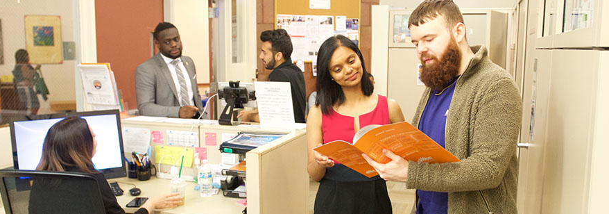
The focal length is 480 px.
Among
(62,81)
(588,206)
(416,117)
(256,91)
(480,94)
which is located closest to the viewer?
(588,206)

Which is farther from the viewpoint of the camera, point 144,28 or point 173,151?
point 144,28

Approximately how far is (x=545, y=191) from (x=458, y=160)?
0.60 meters

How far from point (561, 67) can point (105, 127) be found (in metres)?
2.09

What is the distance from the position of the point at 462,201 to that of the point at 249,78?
13.8 feet

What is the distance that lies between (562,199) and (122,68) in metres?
3.34

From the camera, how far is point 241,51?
5.26 m

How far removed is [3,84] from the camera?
2715mm

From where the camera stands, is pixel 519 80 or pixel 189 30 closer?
pixel 519 80

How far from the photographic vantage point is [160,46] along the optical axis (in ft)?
11.3

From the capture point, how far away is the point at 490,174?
45.3 inches

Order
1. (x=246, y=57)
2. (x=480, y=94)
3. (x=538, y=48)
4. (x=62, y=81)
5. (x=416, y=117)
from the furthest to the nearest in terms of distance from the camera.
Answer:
(x=246, y=57) > (x=62, y=81) > (x=538, y=48) > (x=416, y=117) > (x=480, y=94)

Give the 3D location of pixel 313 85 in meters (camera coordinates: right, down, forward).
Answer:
(0.10, -0.26, 5.56)

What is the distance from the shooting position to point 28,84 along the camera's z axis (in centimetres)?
288

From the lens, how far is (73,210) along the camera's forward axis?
5.52 ft

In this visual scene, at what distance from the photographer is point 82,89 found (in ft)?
10.8

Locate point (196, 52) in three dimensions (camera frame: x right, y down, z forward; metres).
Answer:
(-1.37, -0.69, 6.06)

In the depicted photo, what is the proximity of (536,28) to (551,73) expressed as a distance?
2.38 ft

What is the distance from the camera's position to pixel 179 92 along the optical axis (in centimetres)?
347

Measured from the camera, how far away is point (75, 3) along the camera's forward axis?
127 inches

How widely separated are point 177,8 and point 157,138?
355 centimetres

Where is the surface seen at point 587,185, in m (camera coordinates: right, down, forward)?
(0.55, 0.15, 0.92)

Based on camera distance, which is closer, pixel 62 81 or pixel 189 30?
pixel 62 81
